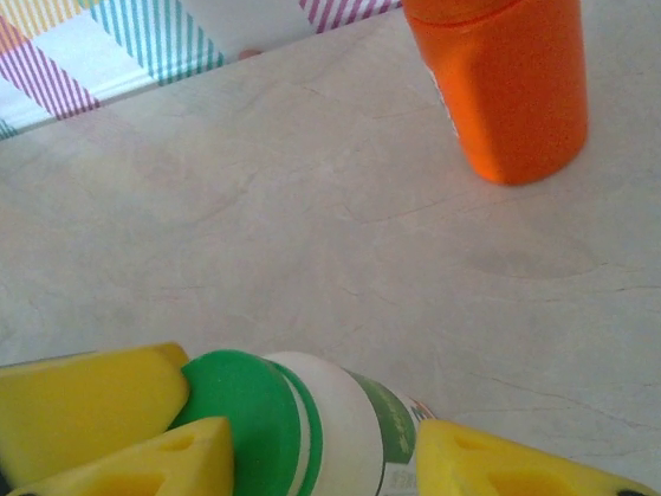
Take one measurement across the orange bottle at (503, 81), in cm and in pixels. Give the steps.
True size ≈ 5.2 cm
Endpoints: (437, 85), (584, 77)
Size in pixels = √((584 - 437)² + (85 - 77)²) = 147 px
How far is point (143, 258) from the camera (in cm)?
32.3
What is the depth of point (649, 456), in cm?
14.5
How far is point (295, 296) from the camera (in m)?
0.243
